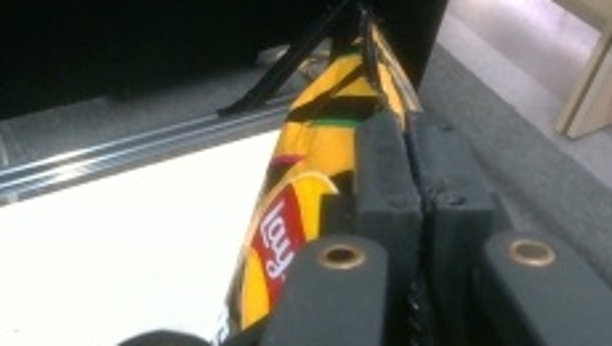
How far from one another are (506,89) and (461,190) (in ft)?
6.116

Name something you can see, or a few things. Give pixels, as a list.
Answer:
- crisp bag [302, 206]

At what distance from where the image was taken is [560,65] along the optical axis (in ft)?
6.414

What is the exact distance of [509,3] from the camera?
2268 millimetres

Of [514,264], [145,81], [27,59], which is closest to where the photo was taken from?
[514,264]

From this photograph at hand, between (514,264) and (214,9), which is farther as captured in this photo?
(214,9)

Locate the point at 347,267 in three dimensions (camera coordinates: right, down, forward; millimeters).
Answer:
(5, 11, 70)

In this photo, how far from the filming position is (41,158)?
1.360 metres

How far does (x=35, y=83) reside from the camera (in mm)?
1297

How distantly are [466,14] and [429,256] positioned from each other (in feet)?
7.384

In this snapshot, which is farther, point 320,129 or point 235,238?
point 235,238

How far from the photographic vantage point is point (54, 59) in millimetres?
1274

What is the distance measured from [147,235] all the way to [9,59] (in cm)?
96.1

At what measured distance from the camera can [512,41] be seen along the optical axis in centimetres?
204.4

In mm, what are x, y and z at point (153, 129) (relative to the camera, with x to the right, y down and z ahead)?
(-378, -113, 1475)

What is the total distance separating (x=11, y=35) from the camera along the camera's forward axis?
46.71 inches

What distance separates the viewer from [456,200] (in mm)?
81

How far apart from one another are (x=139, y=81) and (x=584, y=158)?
4.029 feet
